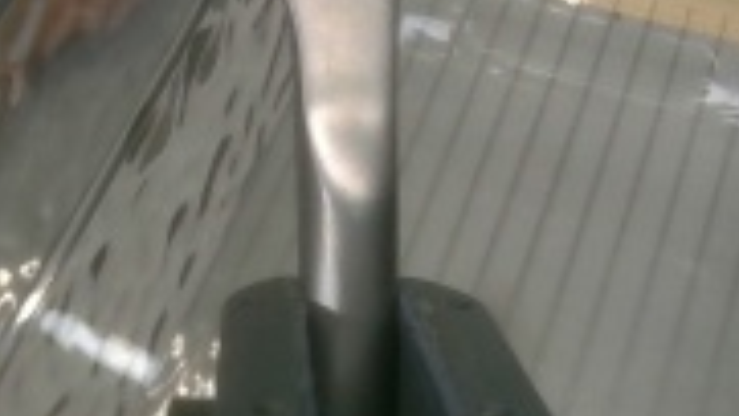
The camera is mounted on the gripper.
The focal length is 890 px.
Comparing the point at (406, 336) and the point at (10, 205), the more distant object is the point at (10, 205).
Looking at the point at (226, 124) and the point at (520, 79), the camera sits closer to the point at (226, 124).
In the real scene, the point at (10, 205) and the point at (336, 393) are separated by 15.4 centimeters, point to point.
